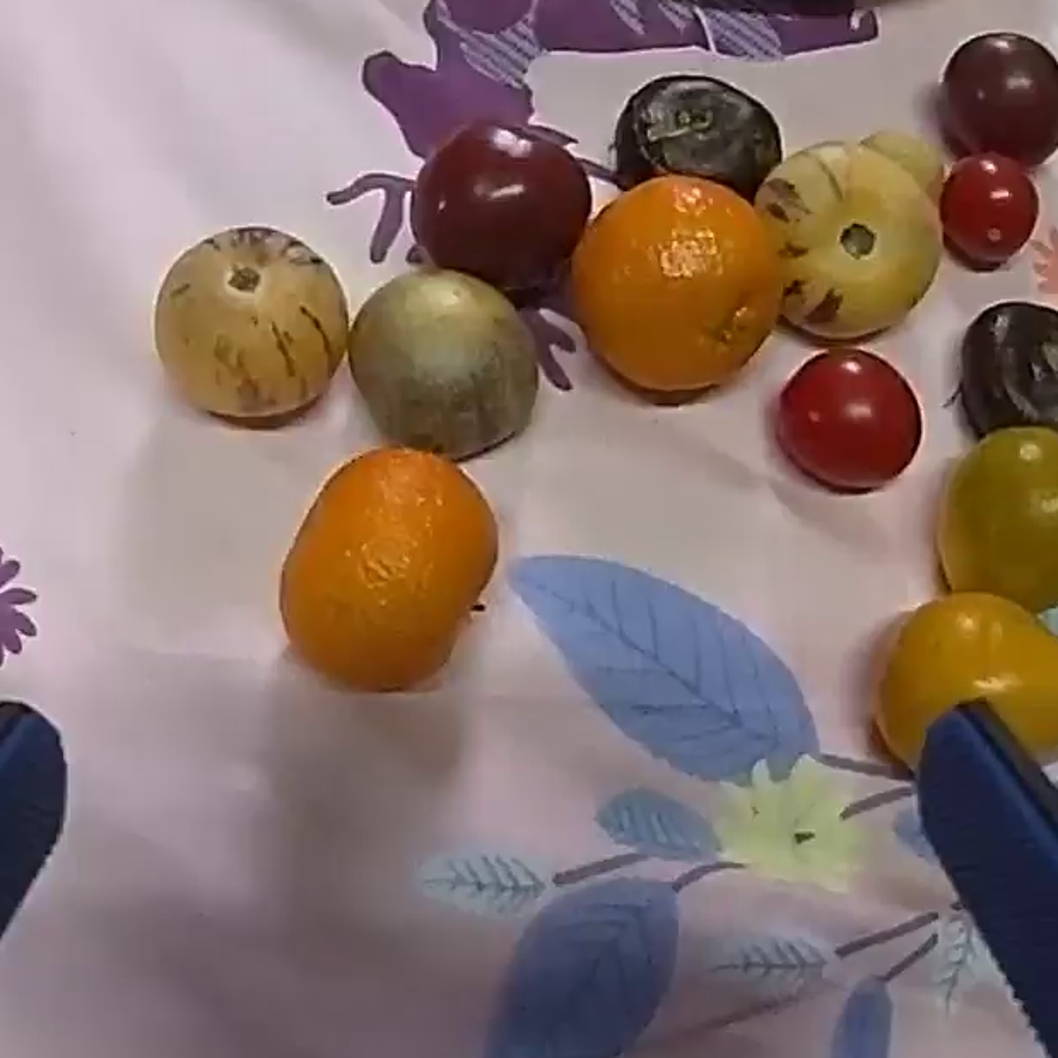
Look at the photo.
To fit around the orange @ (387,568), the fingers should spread 3.5 cm.
